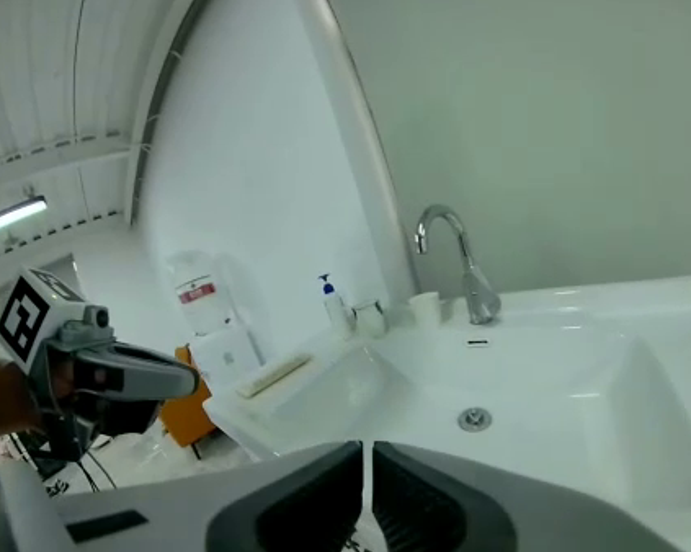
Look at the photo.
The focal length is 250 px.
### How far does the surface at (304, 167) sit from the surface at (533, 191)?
~26.7 in

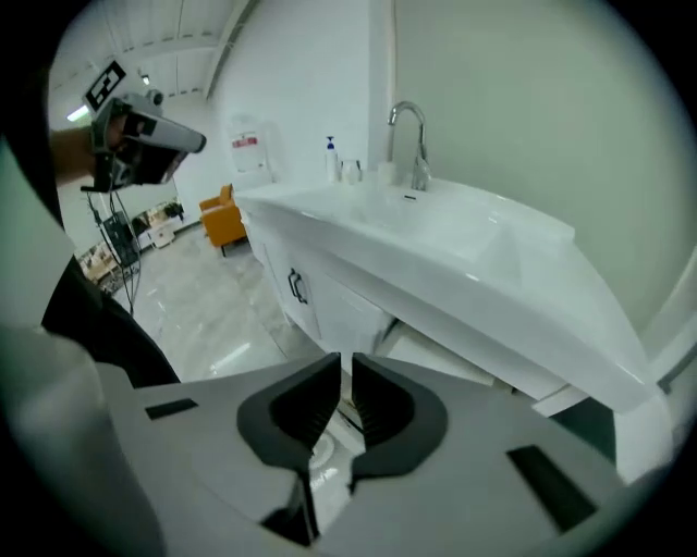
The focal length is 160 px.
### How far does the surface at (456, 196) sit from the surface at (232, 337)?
~53.9 in

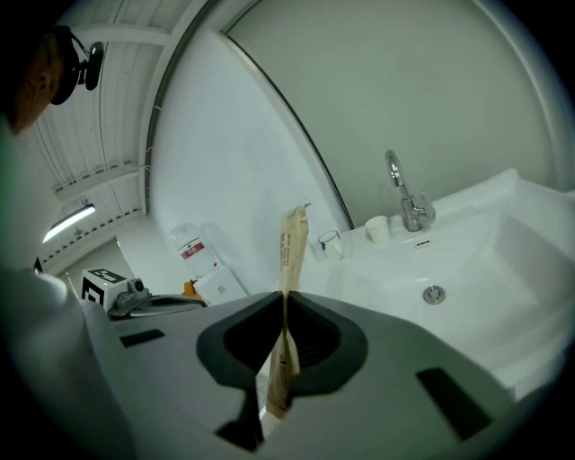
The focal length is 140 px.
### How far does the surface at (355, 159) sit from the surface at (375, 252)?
~16.3 in

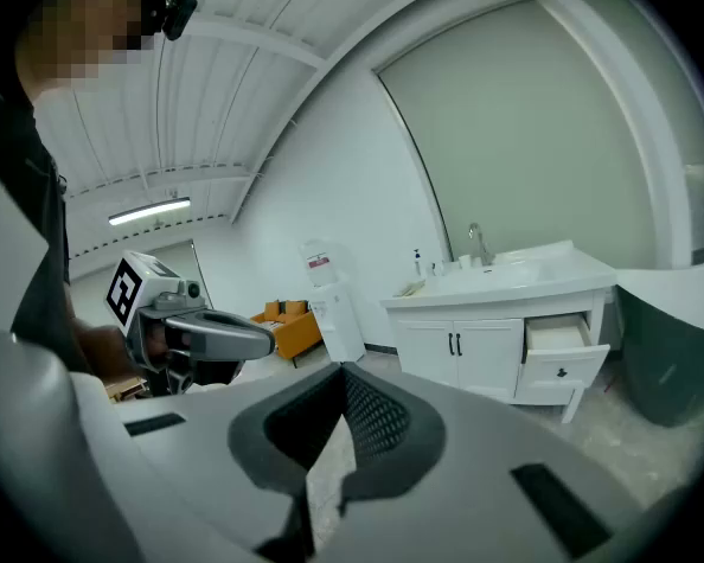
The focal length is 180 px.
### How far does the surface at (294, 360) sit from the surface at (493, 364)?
~77.3 in

